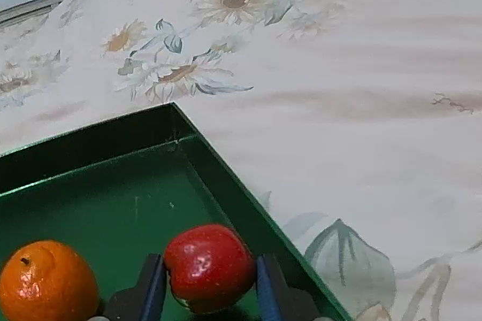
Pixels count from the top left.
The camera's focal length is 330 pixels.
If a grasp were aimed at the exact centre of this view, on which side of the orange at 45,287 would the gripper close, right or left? Right.
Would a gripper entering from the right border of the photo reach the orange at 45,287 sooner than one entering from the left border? No.
